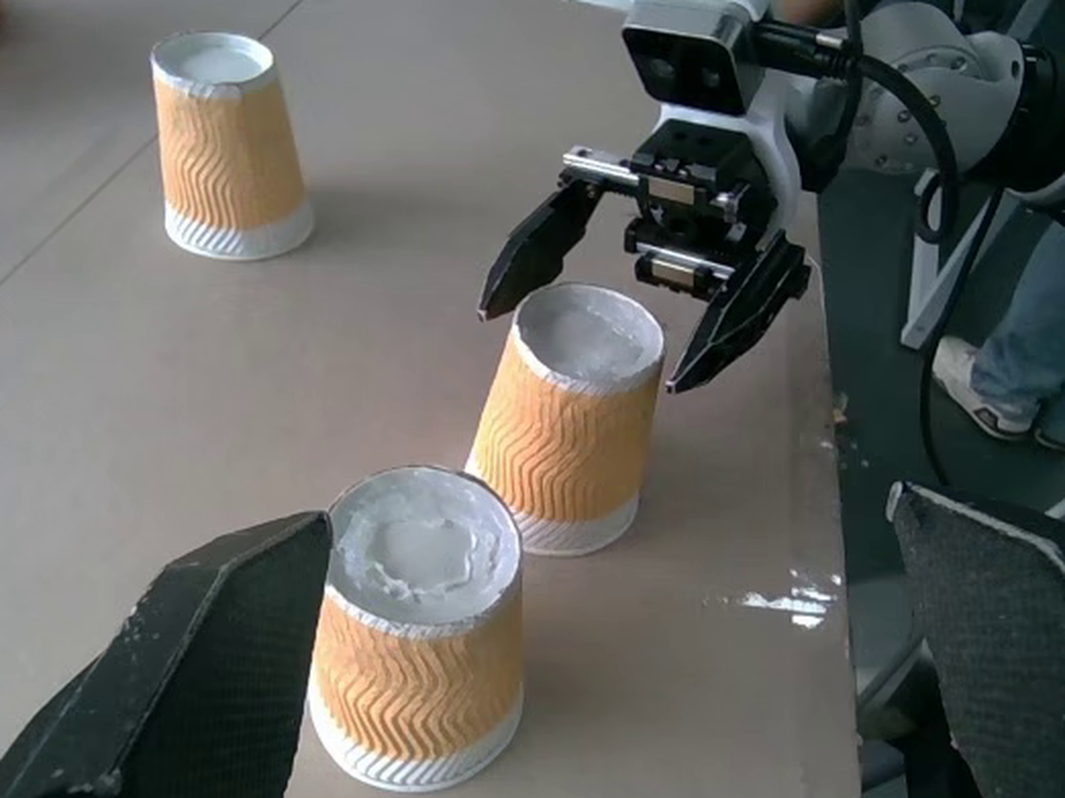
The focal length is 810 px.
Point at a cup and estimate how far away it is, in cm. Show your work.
Position in the image: (233, 178)
Edges: (161, 151), (293, 139)
Apparent size = √((293 - 161)² + (151 - 139)²) = 133 px
Actual size ≈ 5.8 cm
Depth = focal length · actual size / apparent size = 810 · 5.8 / 133 = 35.3 cm
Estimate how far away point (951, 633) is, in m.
0.088
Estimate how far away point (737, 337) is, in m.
0.275
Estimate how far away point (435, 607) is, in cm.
19.9
